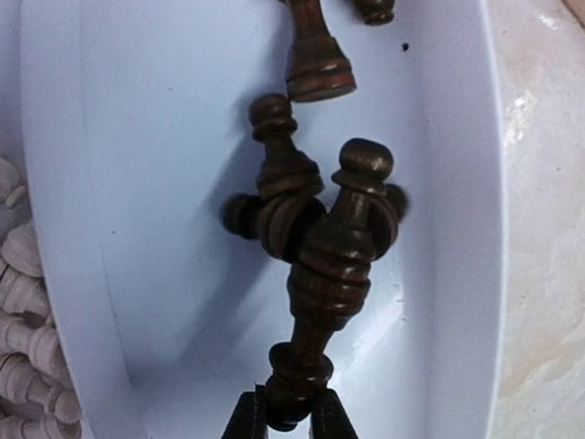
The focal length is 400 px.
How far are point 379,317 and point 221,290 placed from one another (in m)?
0.047

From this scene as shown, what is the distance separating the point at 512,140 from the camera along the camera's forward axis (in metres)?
0.116

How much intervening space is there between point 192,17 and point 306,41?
0.034m

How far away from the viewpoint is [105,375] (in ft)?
0.322

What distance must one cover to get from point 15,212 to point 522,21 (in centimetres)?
17.6

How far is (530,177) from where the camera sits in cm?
11.8

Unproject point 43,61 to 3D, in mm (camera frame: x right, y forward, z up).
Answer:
(-73, 96, 46)

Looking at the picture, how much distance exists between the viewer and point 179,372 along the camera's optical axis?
115mm

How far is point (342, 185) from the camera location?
7.7 centimetres

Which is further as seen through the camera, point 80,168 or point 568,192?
point 568,192

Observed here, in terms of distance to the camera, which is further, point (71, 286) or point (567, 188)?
point (567, 188)

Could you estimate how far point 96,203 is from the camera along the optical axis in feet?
0.346

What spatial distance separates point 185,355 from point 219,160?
0.059 metres

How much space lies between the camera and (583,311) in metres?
0.129

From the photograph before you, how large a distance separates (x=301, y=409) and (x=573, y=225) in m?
0.114

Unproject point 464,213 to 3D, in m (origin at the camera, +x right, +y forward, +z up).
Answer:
(0.053, 0.117, 0.001)

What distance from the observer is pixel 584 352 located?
132mm

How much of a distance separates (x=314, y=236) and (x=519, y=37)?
102 millimetres

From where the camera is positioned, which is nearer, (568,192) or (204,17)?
(204,17)

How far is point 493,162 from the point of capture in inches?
4.59

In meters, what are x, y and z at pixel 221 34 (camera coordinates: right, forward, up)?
(-0.019, 0.101, 0.051)
